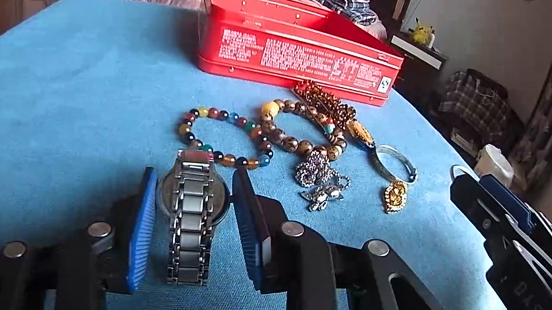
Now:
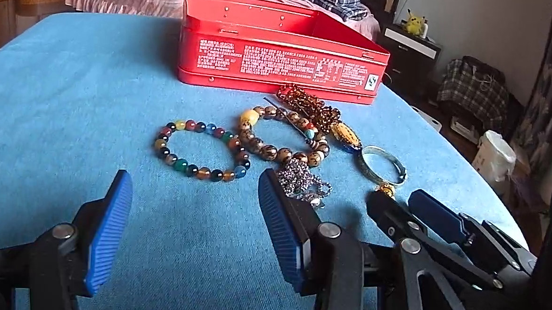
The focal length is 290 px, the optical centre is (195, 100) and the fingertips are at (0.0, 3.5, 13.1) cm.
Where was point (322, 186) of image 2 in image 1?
[340, 179]
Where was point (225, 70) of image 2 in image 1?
[245, 62]
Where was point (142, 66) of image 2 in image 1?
[160, 52]
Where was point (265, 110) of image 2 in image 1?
[284, 103]
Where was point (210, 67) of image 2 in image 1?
[230, 58]
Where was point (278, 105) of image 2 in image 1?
[296, 99]
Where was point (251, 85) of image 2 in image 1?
[270, 78]
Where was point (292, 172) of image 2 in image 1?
[313, 164]
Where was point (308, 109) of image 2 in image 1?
[325, 106]
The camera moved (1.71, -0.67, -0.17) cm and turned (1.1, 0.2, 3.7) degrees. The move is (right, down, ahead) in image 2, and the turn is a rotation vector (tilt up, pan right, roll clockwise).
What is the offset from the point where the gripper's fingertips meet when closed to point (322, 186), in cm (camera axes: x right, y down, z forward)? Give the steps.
Match in image 1: (340, 179)
Lens distortion: too large to triangulate
Depth by eye ≈ 17.7 cm
Right of the camera ≈ 8.6 cm
Down from the camera ≈ 5.9 cm
Offset = (right, down, depth) − fingertips = (8.6, 5.9, 17.7) − (0.0, 3.5, 13.1) = (8.6, 2.4, 4.6) cm
Would the fingertips close on that exact spot? no
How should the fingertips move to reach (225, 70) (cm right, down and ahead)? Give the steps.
Match in image 1: (245, 62)
Lens distortion: too large to triangulate
Depth by eye ≈ 29.0 cm
Right of the camera = (x − centre x) × depth / focal length = (225 − 195) × 29.0 / 290 = 3.0 cm
Down from the camera = (y − centre y) × depth / focal length = (70 − 100) × 29.0 / 290 = -3.0 cm
Offset = (right, down, depth) − fingertips = (3.0, -3.0, 29.0) − (0.0, 3.5, 13.1) = (3.0, -6.5, 15.9) cm
Would the fingertips close on that exact spot? no
